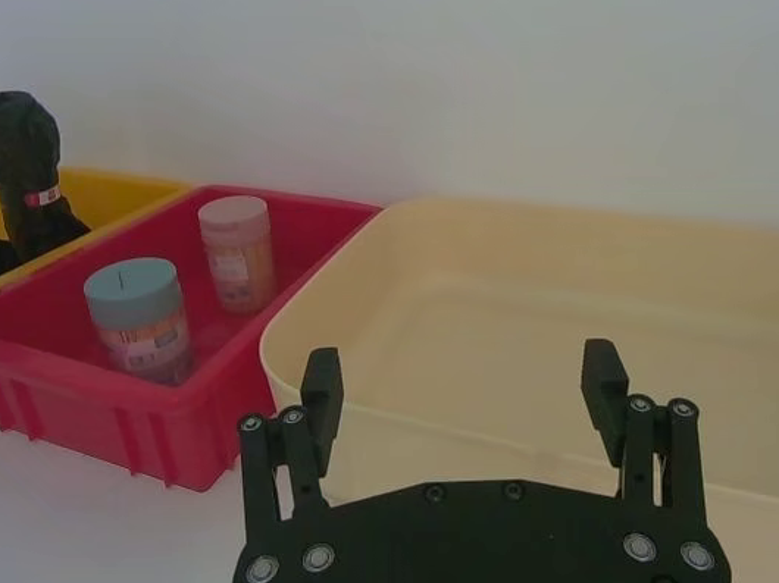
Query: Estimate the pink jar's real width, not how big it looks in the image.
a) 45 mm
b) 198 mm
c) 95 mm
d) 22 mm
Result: a)
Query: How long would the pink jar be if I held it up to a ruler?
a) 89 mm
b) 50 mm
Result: a)
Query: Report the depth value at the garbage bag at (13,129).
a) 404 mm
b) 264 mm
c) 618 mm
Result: a)
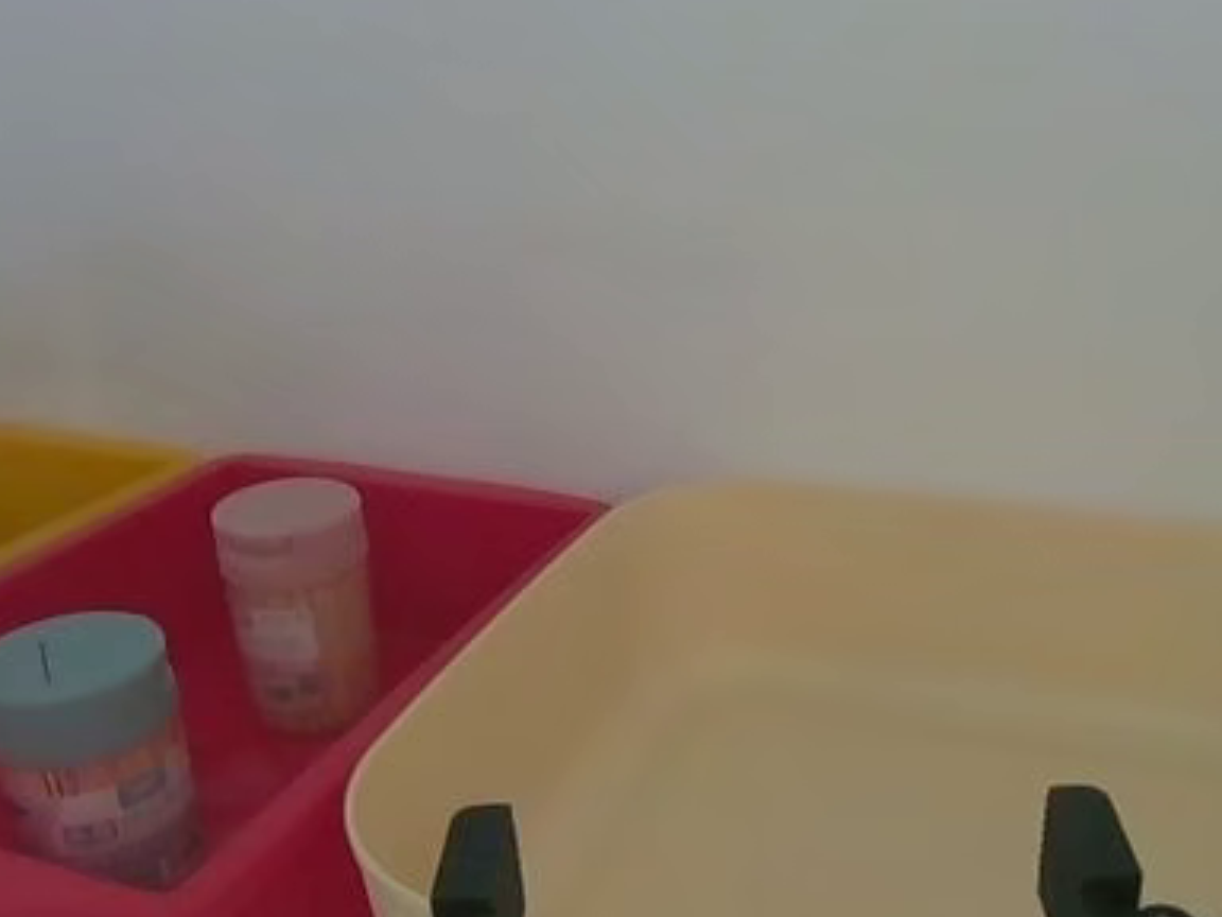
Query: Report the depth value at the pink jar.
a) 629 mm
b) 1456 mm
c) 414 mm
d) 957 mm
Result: c)
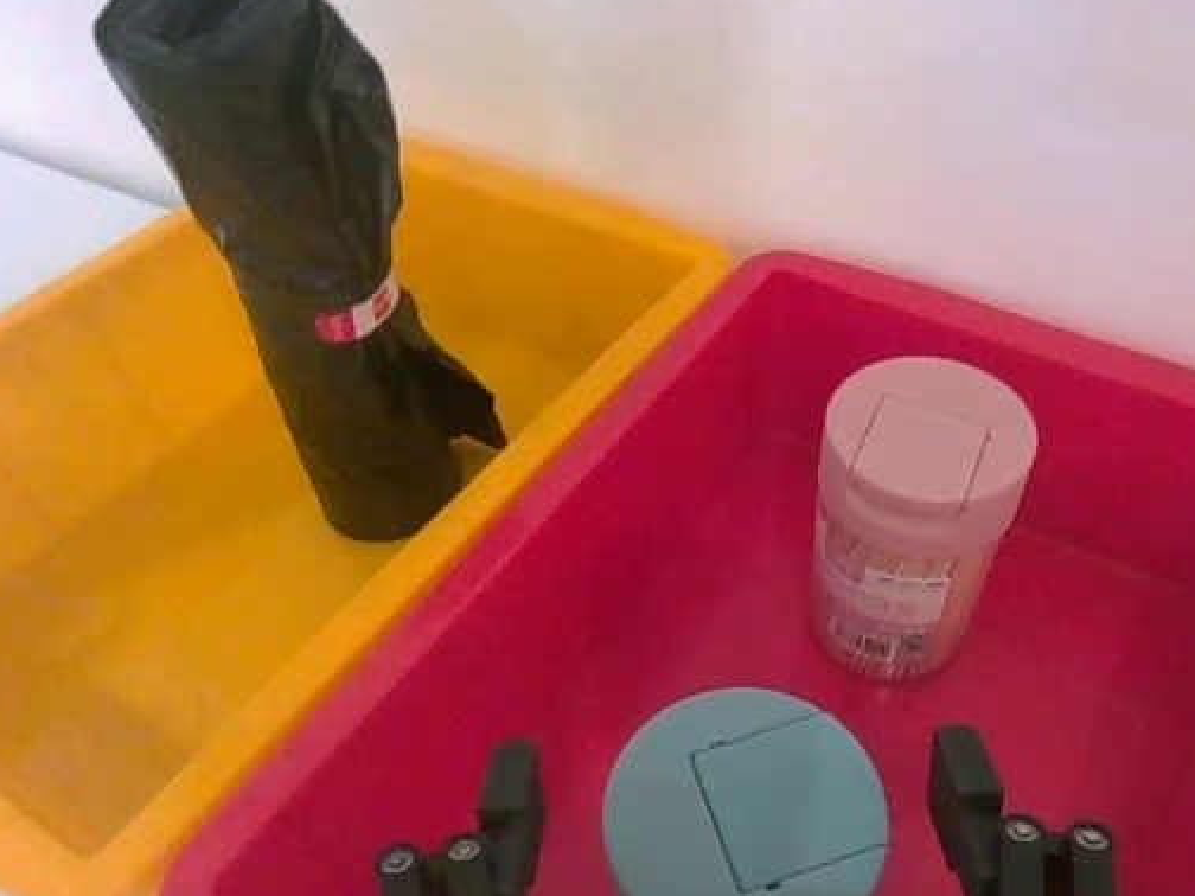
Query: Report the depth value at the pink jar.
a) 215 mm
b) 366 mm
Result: a)
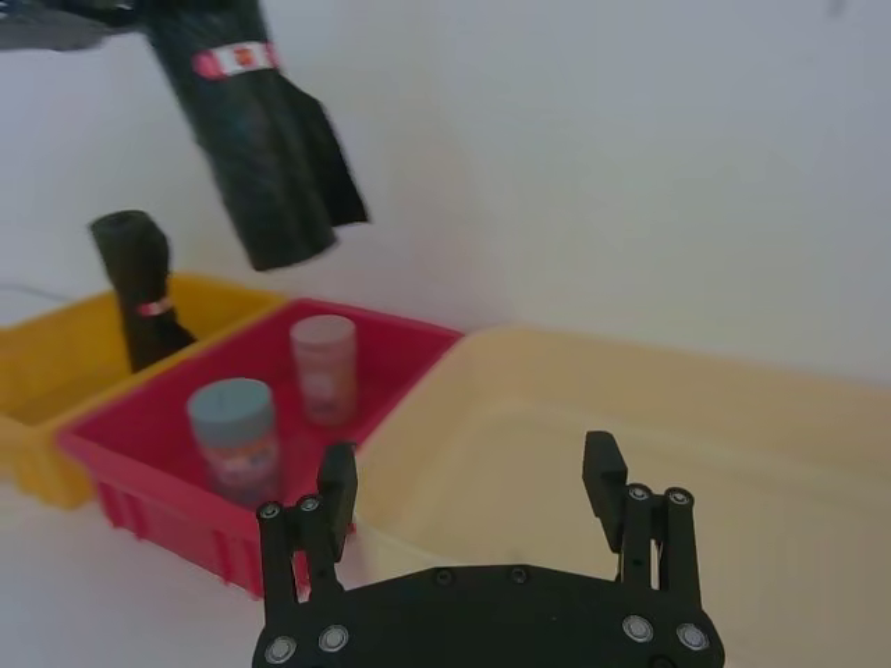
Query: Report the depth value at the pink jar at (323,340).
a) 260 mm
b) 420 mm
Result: b)
